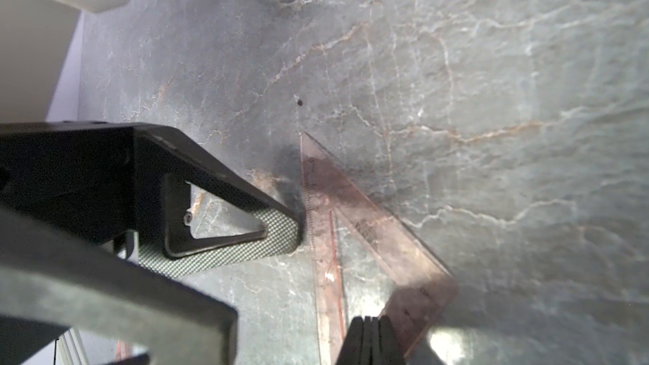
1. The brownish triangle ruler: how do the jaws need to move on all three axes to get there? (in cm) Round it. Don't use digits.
two centimetres right, one centimetre up, one centimetre forward
